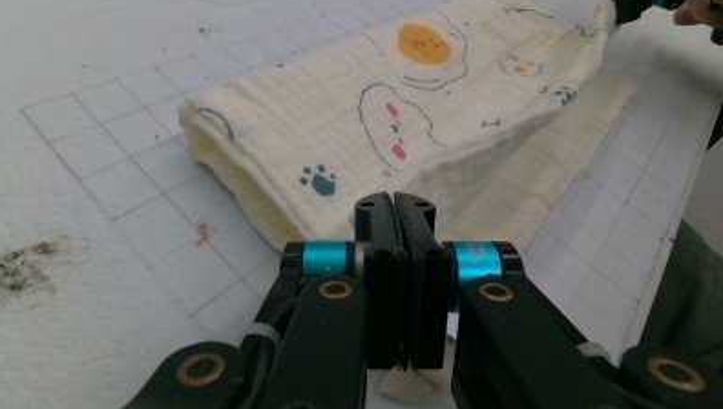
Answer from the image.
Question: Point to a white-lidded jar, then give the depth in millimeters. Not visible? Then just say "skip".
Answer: skip

